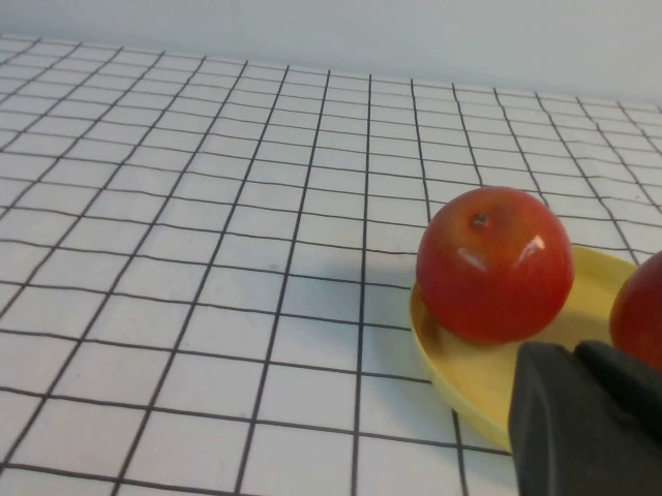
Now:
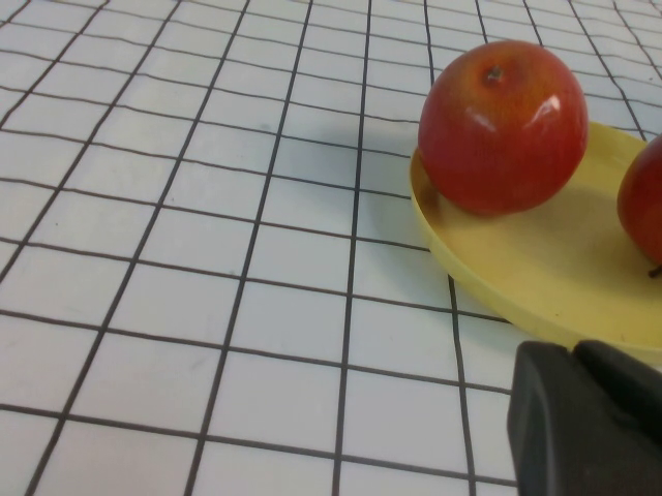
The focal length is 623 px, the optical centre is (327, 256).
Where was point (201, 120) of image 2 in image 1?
[214, 264]
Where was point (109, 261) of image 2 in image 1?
[126, 410]
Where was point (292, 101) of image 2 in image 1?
[298, 240]
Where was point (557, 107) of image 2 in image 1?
[541, 247]
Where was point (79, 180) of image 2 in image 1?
[100, 330]
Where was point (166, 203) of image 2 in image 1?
[180, 347]
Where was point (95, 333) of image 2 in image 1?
[112, 484]
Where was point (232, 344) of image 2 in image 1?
[242, 491]
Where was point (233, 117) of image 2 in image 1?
[243, 259]
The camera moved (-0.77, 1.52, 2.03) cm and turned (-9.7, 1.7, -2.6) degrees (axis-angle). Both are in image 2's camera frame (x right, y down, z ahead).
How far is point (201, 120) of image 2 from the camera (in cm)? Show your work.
Same point in image 1: (214, 264)
Lens distortion: small
Without the rotation = (214, 264) rotated by (9.7, -1.7, 2.6) degrees = (195, 152)
Parallax in y = 152 - 120 = 32 px
Pixels from centre = 152 - 256 = -104 px
Depth = (focal length · move down - pixels from centre · move ahead) / parallax = (623 · 1.52 - (-104) · 2.03) / 32 = (946.96 - (-211.12)) / 32 = 1158.08 / 32 = 36.2 cm
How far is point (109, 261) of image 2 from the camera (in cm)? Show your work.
Same point in image 1: (126, 410)
Lens distortion: small
Without the rotation = (126, 410) rotated by (9.7, -1.7, 2.6) degrees = (106, 293)
Parallax in y = 293 - 261 = 32 px
Pixels from centre = 293 - 256 = 37 px
Depth = (focal length · move down - pixels from centre · move ahead) / parallax = (623 · 1.52 - 37 · 2.03) / 32 = (946.96 - 75.11) / 32 = 871.85 / 32 = 27.2 cm
